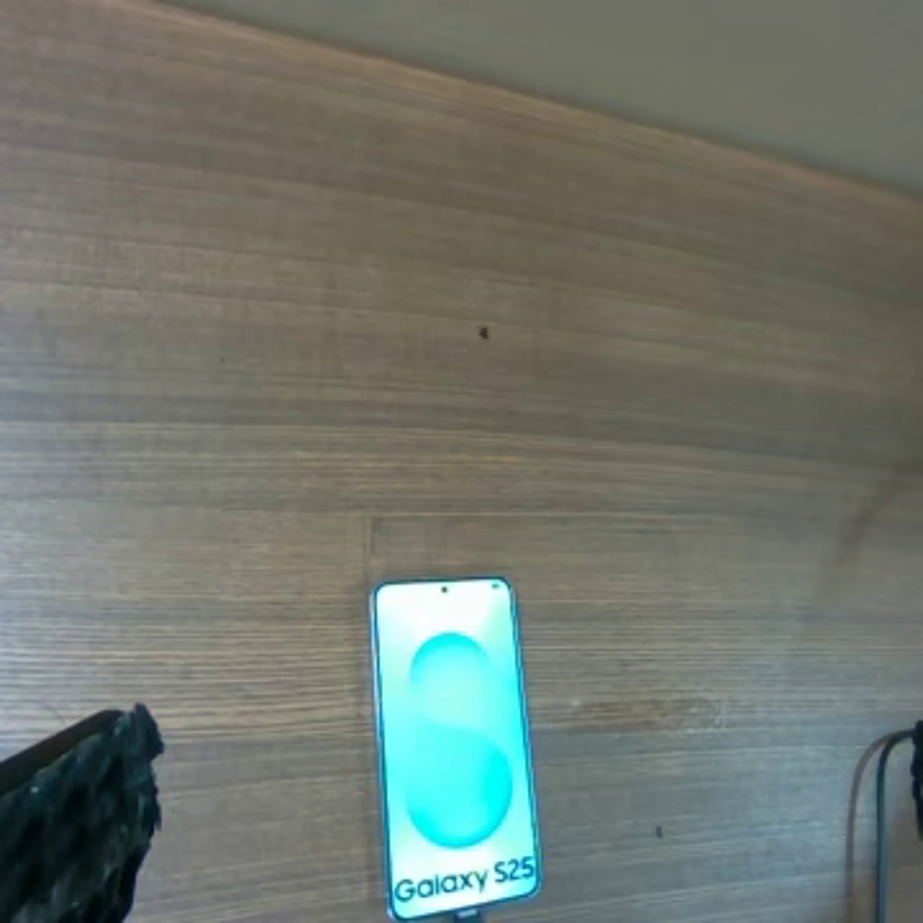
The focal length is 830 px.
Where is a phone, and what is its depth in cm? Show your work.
Position in the image: (455, 734)
Edge pixels: (380, 751), (529, 741)
Size in the image = √((529 - 380)² + (751 - 741)²) = 149 px
Real size ≈ 6.9 cm
Depth = focal length · real size / size in the image = 830 · 6.9 / 149 = 38.4 cm
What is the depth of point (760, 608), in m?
0.470
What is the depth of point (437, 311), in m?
0.452
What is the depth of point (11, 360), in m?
0.365
